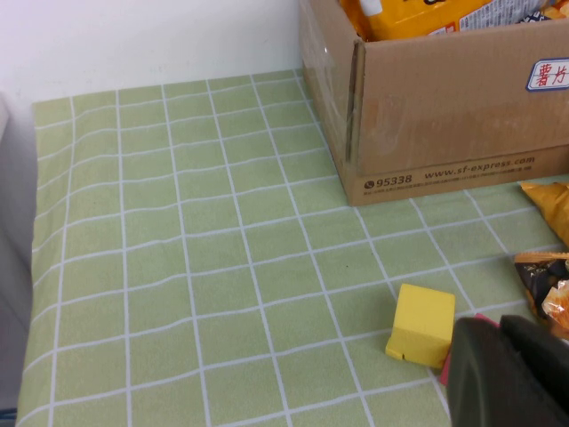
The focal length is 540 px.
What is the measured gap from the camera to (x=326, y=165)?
0.522 meters

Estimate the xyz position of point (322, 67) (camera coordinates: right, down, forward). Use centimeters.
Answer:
(3.6, -13.6, 47.6)

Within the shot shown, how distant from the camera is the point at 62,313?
412mm

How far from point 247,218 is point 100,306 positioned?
14.2cm

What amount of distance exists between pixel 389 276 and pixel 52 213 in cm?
31.4

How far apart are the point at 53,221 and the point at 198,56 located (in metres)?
0.249

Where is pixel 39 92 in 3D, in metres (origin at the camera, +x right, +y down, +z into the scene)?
(-0.272, -0.144, 0.607)

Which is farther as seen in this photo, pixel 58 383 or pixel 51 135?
pixel 51 135

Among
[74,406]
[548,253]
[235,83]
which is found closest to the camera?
[74,406]

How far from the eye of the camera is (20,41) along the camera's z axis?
22.13 inches

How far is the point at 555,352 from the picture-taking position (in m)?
0.093

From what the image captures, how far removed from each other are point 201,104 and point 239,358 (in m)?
0.322

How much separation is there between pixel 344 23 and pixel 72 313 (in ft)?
0.963

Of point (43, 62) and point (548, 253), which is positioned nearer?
point (548, 253)

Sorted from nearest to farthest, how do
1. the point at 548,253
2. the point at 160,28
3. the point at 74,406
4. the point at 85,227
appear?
the point at 74,406 → the point at 548,253 → the point at 85,227 → the point at 160,28

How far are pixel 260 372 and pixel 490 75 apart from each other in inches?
10.46

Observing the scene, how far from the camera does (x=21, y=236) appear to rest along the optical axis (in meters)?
0.730

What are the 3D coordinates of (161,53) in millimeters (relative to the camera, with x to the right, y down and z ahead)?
(-134, -186, 601)

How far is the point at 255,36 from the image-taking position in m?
0.606

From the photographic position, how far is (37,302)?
433 mm

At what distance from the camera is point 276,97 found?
0.605 meters

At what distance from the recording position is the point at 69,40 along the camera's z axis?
0.571 metres
